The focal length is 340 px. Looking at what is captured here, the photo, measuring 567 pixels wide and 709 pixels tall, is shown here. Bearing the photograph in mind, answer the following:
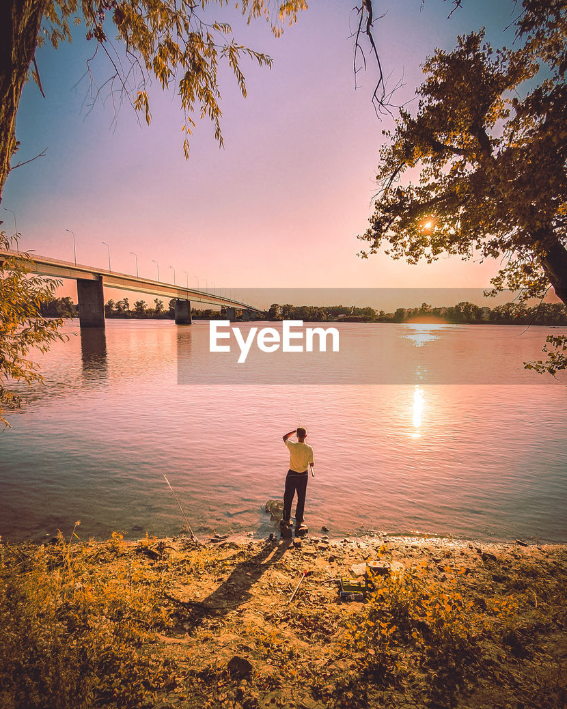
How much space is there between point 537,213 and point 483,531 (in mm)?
8430

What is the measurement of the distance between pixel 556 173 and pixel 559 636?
21.8 ft

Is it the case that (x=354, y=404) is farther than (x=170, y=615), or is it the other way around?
(x=354, y=404)

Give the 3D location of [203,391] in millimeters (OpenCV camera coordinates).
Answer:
(-6774, 3072, 29345)

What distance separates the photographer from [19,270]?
8880 mm

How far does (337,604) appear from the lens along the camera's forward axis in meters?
5.90

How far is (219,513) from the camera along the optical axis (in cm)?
1024

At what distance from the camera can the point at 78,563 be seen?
625 cm

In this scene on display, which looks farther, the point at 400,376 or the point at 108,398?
the point at 400,376

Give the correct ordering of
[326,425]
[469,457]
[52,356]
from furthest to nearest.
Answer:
[52,356] > [326,425] > [469,457]

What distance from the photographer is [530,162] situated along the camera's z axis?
5.21 meters

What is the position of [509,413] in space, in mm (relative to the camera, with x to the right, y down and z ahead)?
(16388, 4201, 25245)

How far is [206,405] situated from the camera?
2467 centimetres

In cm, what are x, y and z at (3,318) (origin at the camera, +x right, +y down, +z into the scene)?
(-715, -94, 869)

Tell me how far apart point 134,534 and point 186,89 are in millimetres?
9616

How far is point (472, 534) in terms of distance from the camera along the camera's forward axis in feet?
31.4

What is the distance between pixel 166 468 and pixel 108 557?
6.59 m

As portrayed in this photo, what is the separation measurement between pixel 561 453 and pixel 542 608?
14.8 meters

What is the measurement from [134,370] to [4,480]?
1115 inches

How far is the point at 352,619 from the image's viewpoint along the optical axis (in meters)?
5.38

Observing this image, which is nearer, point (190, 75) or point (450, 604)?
point (190, 75)

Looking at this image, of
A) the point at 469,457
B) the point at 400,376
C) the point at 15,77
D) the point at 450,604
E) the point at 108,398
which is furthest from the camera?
the point at 400,376

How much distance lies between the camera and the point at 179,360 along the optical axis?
162ft
